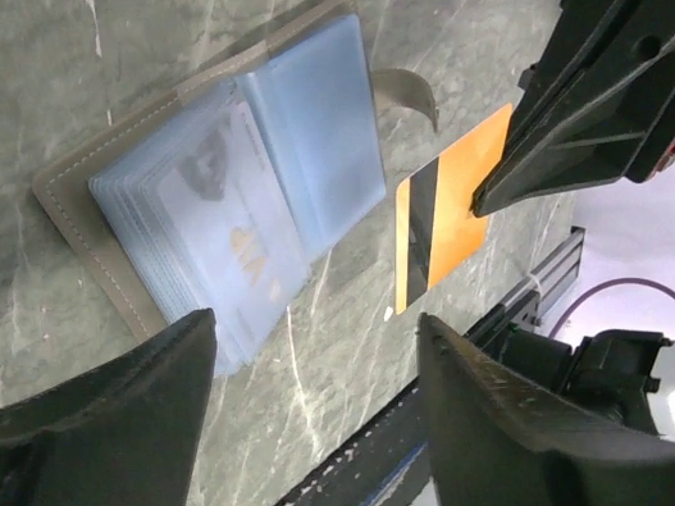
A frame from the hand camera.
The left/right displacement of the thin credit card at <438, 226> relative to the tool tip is 47 millimeters to the right.
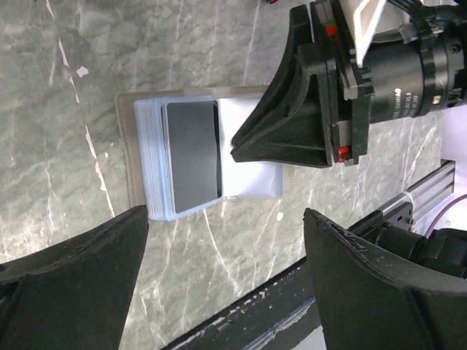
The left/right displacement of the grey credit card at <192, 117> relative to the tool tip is 31 millimeters to the left.
